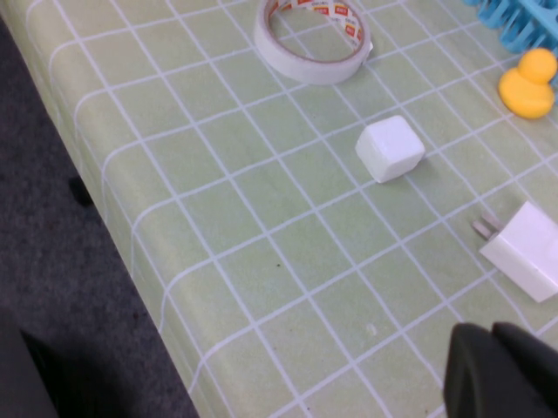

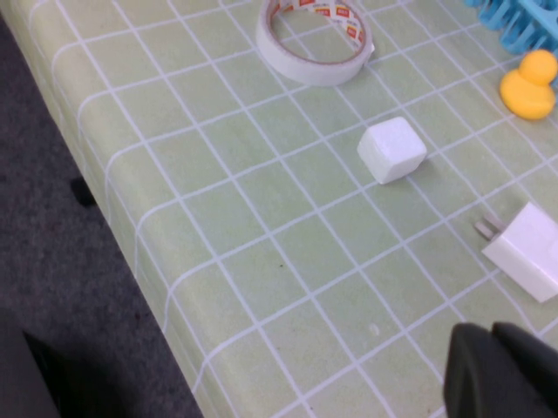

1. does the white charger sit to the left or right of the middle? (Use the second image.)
right
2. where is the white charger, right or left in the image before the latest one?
right
